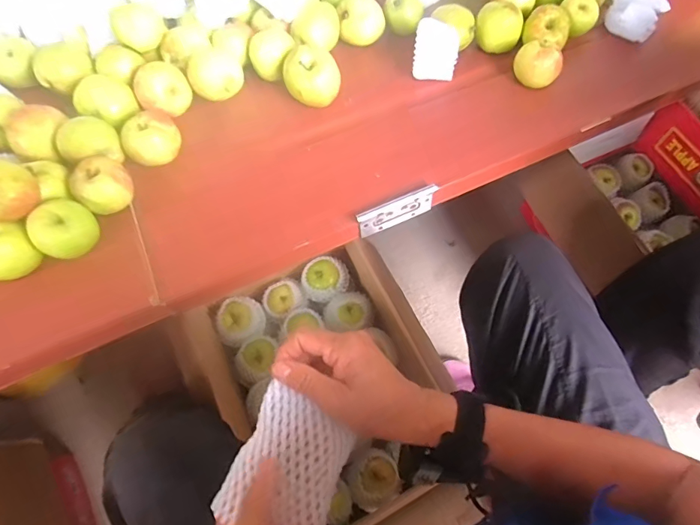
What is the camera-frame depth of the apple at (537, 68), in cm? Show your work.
Edges: (512, 65), (563, 65)
Actual span across the view ≈ 7.0 cm
Span in pixels = 563 - 512 = 51 px
Focal length ≈ 440 px
Distance from the camera = focal length · actual span / span in pixels = 440 · 7.0 / 51 = 60.4 cm
